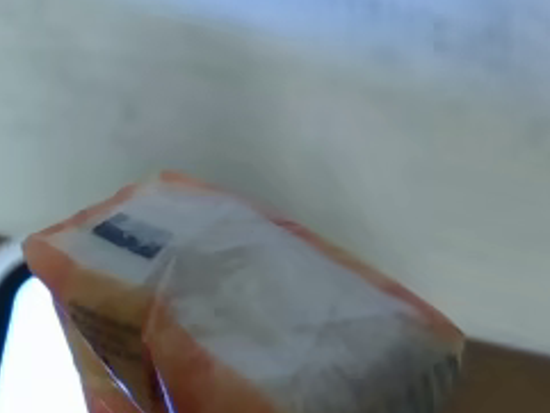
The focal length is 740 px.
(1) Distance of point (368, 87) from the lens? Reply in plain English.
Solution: Point (368, 87) sits 21.3 cm from the camera.
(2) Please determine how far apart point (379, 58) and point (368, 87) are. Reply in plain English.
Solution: distance from point (379, 58) to point (368, 87) is roughly 1.0 cm
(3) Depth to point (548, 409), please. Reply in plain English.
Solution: From the viewpoint of this photo, point (548, 409) is 31.4 cm away.
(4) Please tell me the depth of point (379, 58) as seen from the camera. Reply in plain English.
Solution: The camera is separated from point (379, 58) by 20.6 cm.
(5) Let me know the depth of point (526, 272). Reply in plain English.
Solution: Point (526, 272) lies at roughly 26.9 cm from the camera.
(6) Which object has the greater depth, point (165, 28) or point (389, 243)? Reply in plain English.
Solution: Checking point (165, 28) against point (389, 243), the farther from the camera turns out to be point (389, 243).
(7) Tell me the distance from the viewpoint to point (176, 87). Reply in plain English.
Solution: From the lens, point (176, 87) is about 21.9 cm away.
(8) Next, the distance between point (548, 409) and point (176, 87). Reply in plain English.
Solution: The actual distance between point (548, 409) and point (176, 87) is close to 21.4 cm.
